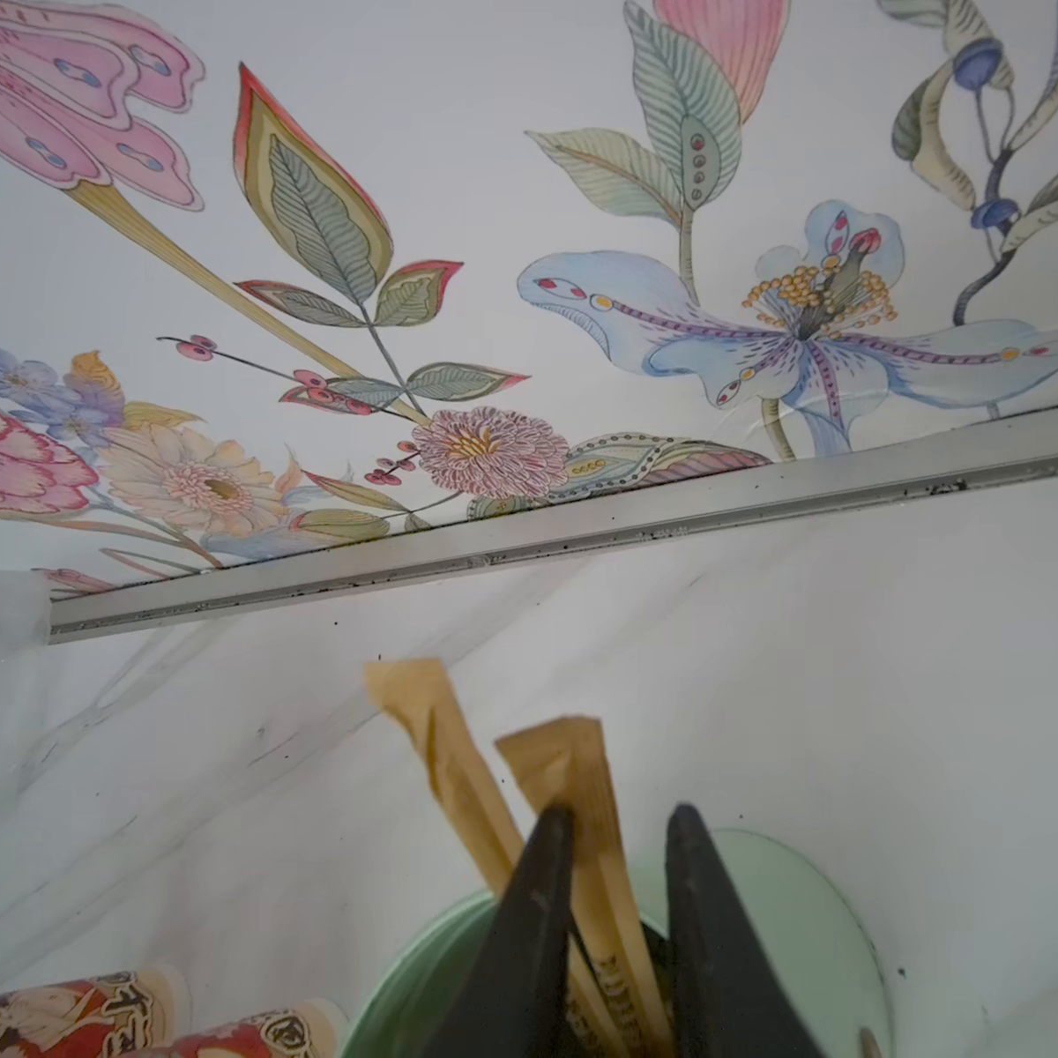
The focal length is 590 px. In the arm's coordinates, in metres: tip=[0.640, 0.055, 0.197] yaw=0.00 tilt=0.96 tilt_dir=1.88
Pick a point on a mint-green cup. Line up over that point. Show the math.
Mint-green cup: at (821, 953)
Spot straight below the gripper: (620, 844)
Gap right in the picture ≈ 0.009 m
Gap up in the picture ≈ -0.041 m
Picture right, in the arm's axes = (cos(yaw), sin(yaw)) = (cos(0.00), sin(0.00)) = (1.000, 0.000)
Picture up, in the arm's axes = (-sin(yaw), cos(yaw)) = (0.000, 1.000)
Move = gap right × picture right + gap up × picture up = 0.009 × (1.000, 0.000) + (-0.041) × (0.000, 1.000) = (0.009, -0.041) m
New position = tip + move = (0.640, 0.055) + (0.009, -0.041) = (0.649, 0.014) m
Length of the move = √(0.009² + (-0.041)²) = 0.042 m
Lined up already (within 0.02 m)? 0.042 ≥ 0.02, so no
